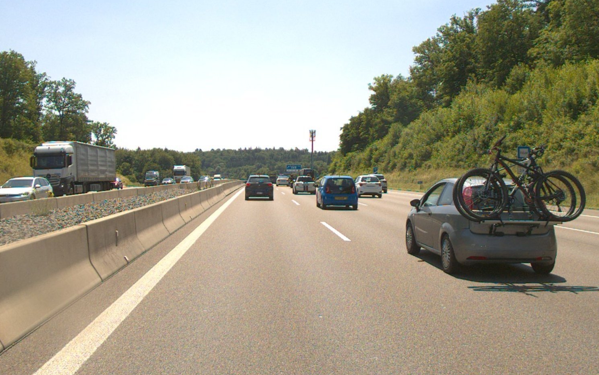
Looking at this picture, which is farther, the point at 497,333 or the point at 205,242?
the point at 205,242

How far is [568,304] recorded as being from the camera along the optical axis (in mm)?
7989

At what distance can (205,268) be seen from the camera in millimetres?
10346

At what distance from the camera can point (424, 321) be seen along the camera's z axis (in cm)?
690

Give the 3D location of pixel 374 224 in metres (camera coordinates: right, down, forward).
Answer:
(2.26, 1.07, 19.71)

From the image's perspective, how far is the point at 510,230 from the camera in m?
8.77

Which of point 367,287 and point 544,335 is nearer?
point 544,335

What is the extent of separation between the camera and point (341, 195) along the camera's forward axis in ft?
90.9

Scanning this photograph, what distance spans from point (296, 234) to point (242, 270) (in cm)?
640

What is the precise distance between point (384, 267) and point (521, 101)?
54912 mm

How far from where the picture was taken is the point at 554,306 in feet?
25.7

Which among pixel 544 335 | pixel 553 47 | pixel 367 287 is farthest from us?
pixel 553 47

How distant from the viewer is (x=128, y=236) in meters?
11.5

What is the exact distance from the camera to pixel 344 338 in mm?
6222

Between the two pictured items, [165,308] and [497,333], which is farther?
[165,308]

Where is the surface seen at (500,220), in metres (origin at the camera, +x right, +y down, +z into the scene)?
(2.57, 0.39, 8.46)

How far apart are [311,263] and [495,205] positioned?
3.83m

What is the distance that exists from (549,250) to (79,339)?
5.99m

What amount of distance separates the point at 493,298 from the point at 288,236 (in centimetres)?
815

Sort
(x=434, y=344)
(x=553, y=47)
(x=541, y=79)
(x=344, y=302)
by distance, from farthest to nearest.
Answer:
(x=553, y=47) → (x=541, y=79) → (x=344, y=302) → (x=434, y=344)

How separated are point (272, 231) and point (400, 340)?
11276 millimetres

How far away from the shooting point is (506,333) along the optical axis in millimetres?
6434

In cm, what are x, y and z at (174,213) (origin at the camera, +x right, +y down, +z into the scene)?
(-349, 69, 1806)
